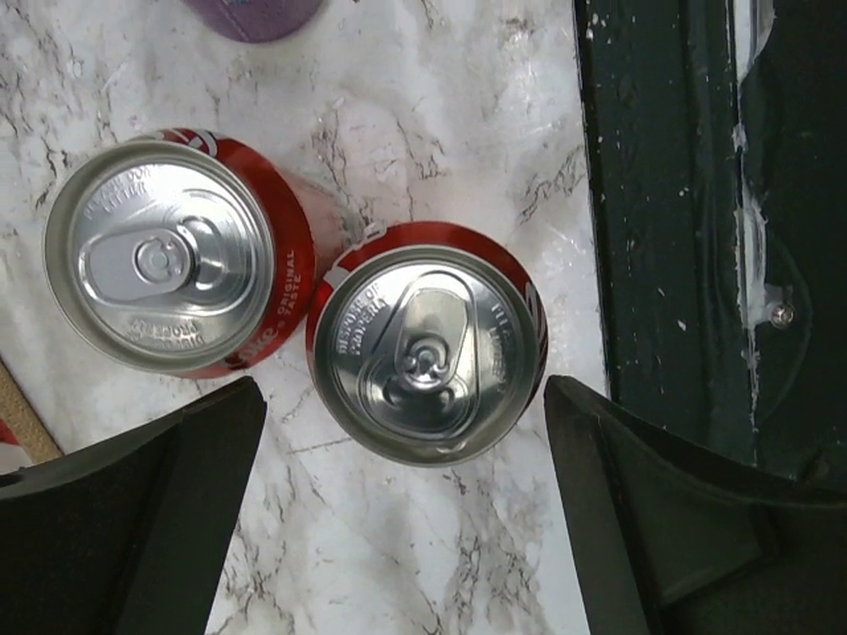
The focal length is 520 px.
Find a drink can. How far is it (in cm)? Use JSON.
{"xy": [428, 323], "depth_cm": 12.2}
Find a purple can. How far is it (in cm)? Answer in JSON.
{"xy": [245, 20], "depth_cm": 20.6}
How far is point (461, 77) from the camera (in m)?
0.222
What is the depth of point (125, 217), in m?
0.118
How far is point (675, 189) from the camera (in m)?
0.230
